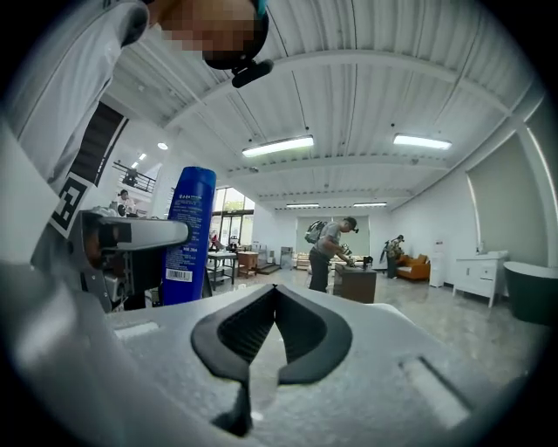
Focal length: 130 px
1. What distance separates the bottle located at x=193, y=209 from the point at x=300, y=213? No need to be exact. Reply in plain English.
The distance is about 5.2 m.
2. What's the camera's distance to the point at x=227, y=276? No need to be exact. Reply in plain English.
Close to 3.2 m.
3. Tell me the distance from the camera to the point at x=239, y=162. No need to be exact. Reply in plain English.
Roughly 2.8 m.
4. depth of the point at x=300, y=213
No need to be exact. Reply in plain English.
The camera is 5.2 m from the point at x=300, y=213.
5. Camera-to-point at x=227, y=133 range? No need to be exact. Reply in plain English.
1.9 m or so.
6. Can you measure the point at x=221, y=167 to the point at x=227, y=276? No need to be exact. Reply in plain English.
Estimated: 2.8 m.
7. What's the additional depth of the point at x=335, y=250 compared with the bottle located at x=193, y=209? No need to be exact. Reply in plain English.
Around 1.5 m, I think.
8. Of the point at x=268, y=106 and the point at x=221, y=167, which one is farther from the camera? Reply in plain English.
The more distant is the point at x=221, y=167.
